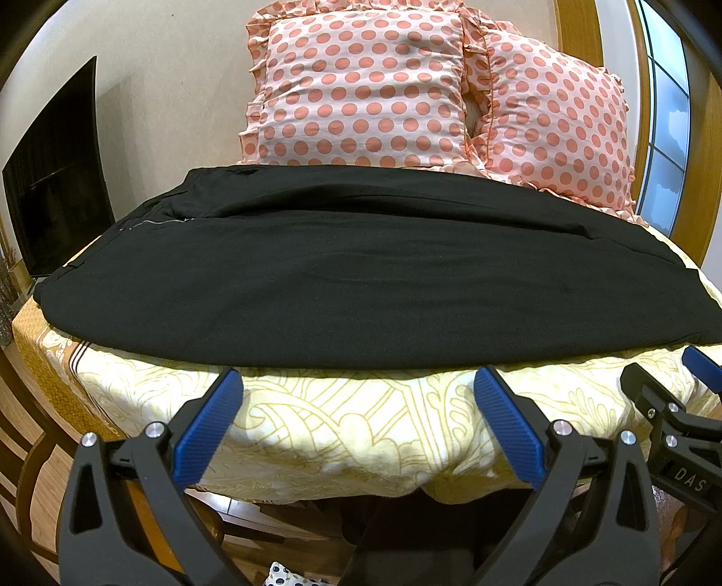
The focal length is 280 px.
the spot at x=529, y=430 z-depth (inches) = 2.5
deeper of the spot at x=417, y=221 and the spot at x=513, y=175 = spot at x=513, y=175
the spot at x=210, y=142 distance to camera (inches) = 22.1
